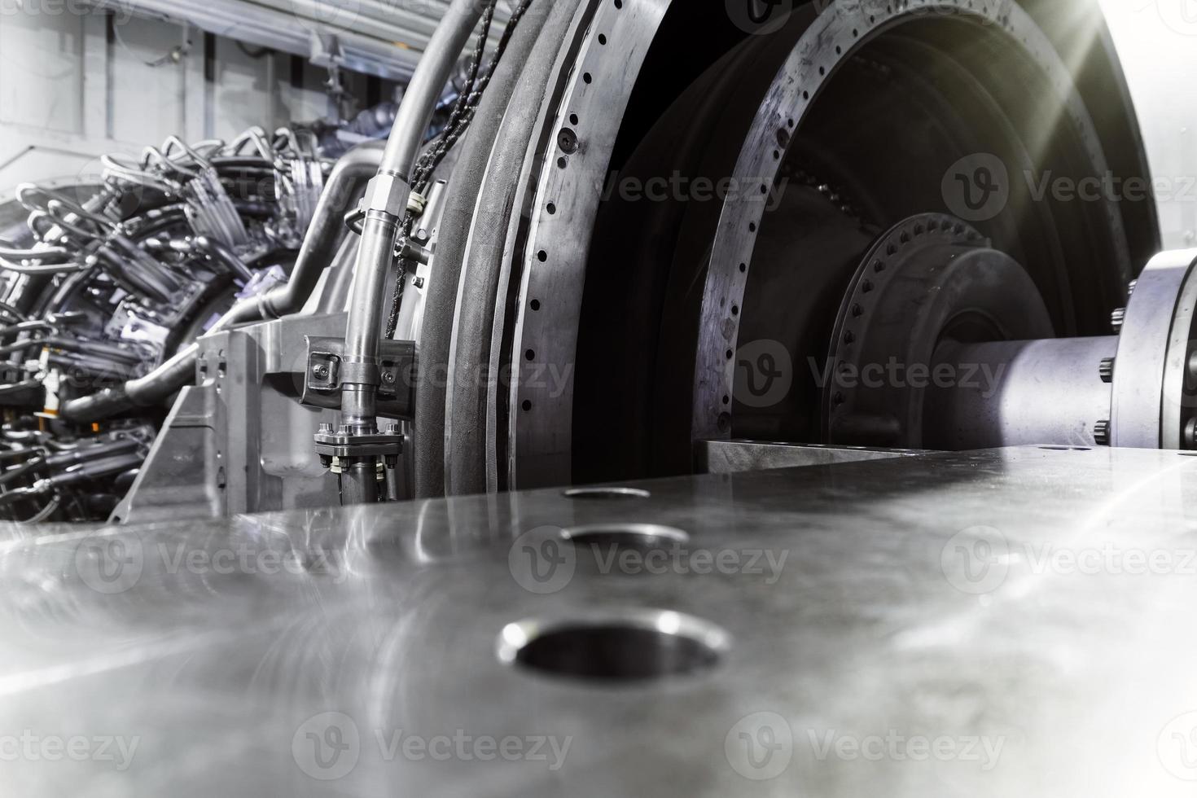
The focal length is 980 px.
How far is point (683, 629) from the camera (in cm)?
25.5
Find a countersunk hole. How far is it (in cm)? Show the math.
Pixel: (616, 646)
Opposite edges: (498, 649), (728, 644)
Size in the image = √((728 − 498)² + (649 − 644)²) = 230 px
True size ≈ 6.0 cm
Distance = focal length × true size / size in the image = 980 × 6.0 / 230 = 25.6 cm
